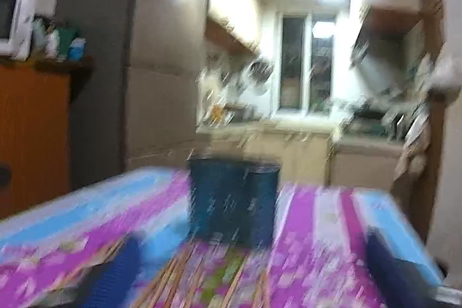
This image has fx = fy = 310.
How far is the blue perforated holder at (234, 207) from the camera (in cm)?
49.0
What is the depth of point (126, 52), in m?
1.042
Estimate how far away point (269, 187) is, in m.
0.450
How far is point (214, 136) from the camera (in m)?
2.040
